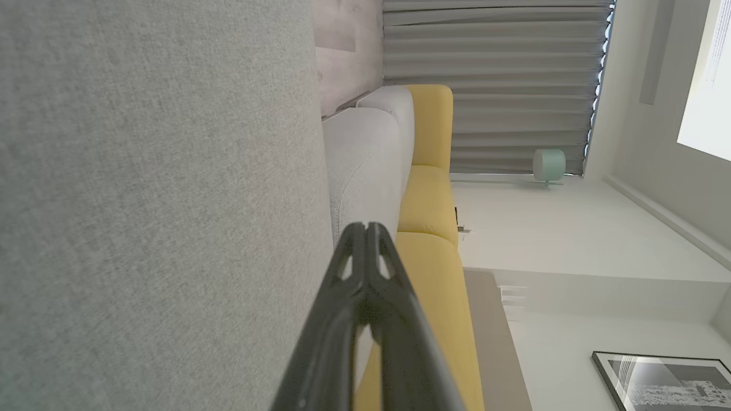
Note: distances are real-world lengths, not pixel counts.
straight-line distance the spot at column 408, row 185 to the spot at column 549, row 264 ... 1.0 metres
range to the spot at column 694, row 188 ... 2.4 metres
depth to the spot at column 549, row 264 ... 2.0 metres
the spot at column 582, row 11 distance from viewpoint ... 3.0 metres
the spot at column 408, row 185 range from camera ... 2.4 metres
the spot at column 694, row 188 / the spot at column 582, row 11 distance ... 1.7 metres
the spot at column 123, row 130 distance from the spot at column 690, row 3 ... 3.6 metres
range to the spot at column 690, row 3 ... 2.4 metres
